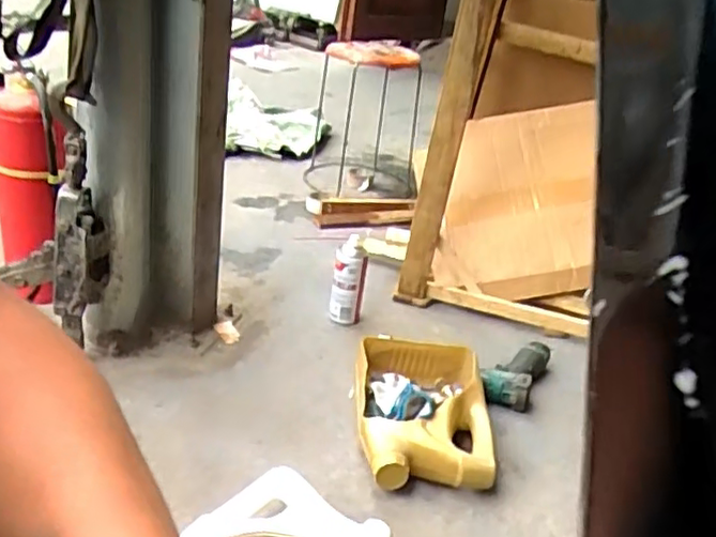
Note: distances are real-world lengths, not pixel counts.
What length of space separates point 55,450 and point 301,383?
3.236 ft

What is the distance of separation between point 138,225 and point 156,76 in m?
0.249

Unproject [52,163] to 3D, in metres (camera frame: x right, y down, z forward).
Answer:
(-0.537, -0.185, 1.209)

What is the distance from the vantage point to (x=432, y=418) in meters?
1.036

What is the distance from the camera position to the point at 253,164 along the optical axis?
2.249 m

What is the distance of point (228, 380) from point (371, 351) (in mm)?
259

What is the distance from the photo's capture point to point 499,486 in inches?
41.47

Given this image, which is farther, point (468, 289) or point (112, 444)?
point (468, 289)

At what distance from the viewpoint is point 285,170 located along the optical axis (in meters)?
2.207

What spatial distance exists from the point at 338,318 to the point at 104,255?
1.626ft

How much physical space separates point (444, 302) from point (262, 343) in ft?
1.439

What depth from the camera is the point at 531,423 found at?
3.949 feet

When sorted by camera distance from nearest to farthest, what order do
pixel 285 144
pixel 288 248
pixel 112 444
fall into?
pixel 112 444, pixel 288 248, pixel 285 144

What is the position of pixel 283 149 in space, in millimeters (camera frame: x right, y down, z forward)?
(-244, -389, 2253)

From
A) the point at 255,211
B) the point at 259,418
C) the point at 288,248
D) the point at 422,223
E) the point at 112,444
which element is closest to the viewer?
the point at 112,444

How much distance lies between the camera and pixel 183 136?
116.0 cm

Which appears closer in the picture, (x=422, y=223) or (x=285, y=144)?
(x=422, y=223)

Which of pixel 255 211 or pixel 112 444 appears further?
pixel 255 211

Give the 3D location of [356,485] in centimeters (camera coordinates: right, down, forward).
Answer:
(-0.2, 32.5, 102.7)

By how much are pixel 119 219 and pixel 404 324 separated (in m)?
0.647

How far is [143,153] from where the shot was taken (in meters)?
1.166

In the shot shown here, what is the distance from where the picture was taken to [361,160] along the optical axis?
2.514 meters

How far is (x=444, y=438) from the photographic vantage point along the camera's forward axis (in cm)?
102.0
